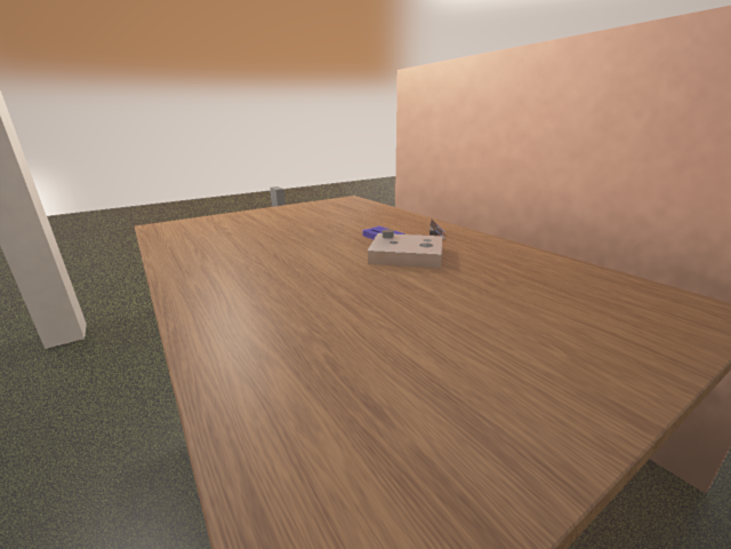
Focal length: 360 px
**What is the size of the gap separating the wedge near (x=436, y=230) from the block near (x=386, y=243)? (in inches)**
3.0

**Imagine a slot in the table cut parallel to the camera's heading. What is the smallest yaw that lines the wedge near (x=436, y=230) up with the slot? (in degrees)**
13

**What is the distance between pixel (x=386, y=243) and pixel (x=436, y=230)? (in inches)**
8.2

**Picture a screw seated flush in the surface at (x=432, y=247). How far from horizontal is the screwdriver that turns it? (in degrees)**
86

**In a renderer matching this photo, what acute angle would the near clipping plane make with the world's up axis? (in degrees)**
23

